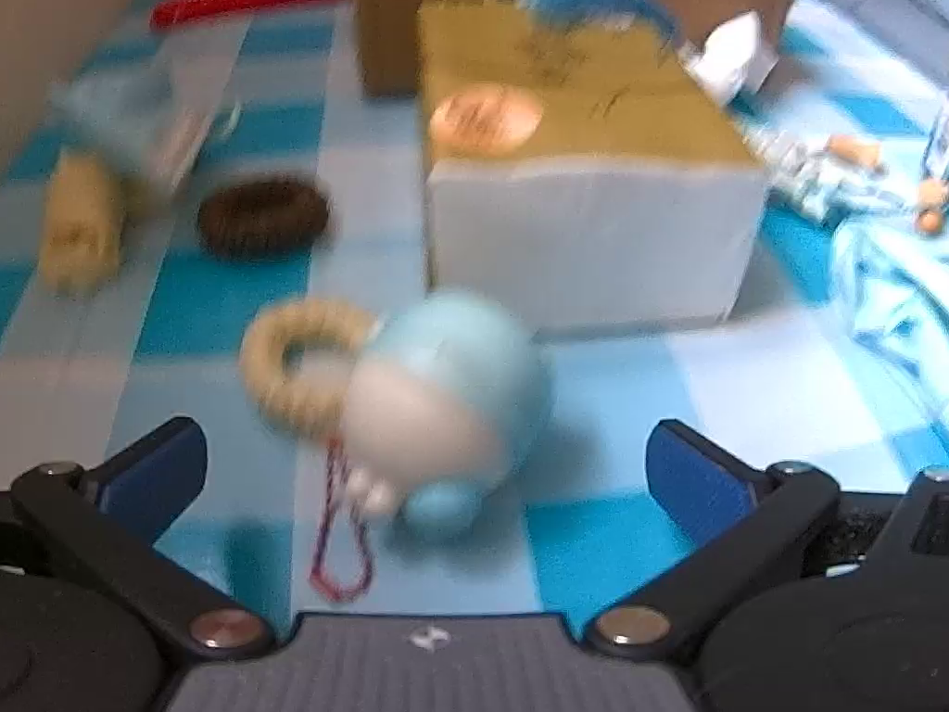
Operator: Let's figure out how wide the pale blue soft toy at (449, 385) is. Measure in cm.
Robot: 5.6 centimetres
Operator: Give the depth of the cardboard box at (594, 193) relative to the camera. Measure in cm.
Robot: 17.4 centimetres
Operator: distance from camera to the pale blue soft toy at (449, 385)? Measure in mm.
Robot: 139 millimetres
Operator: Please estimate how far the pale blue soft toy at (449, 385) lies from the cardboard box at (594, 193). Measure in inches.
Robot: 2.6 inches
